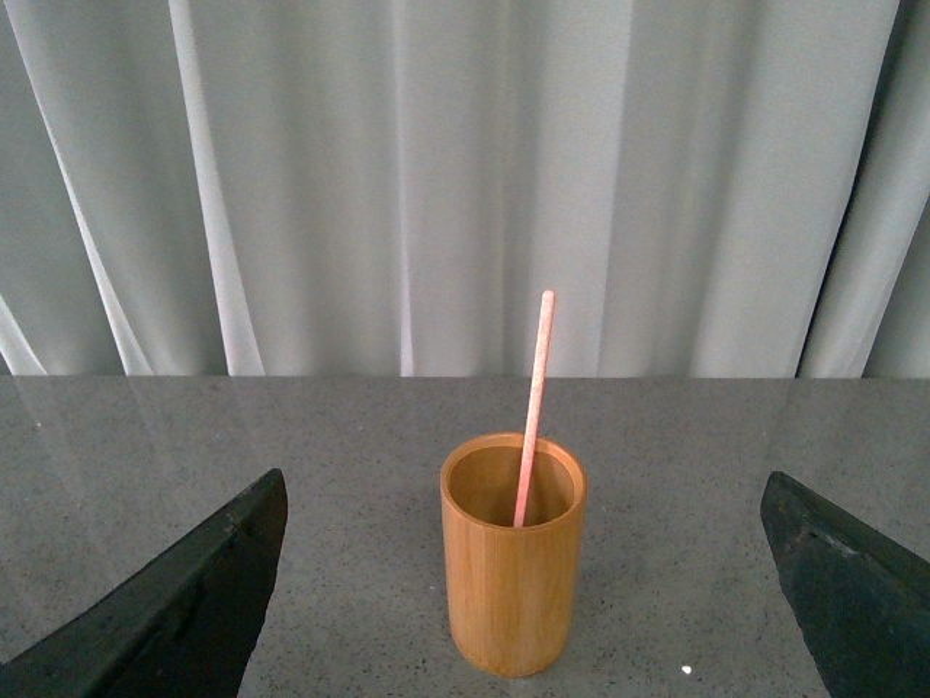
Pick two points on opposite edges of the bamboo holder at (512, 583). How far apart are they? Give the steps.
Physical size ≈ 7.6 cm
Edge pixels: (445, 555), (579, 555)
Size in pixels = 579 - 445 = 134 px
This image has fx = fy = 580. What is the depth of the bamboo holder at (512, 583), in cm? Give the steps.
Distance from the camera = focal length · physical size / size in pixels = 580 · 7.6 / 134 = 32.9 cm
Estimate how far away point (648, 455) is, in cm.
54.6
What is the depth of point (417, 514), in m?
0.485
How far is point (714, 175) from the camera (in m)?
0.574
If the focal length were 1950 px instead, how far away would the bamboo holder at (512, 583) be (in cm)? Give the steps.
Distance from the camera = focal length · physical size / size in pixels = 1950 · 7.6 / 134 = 110.6 cm
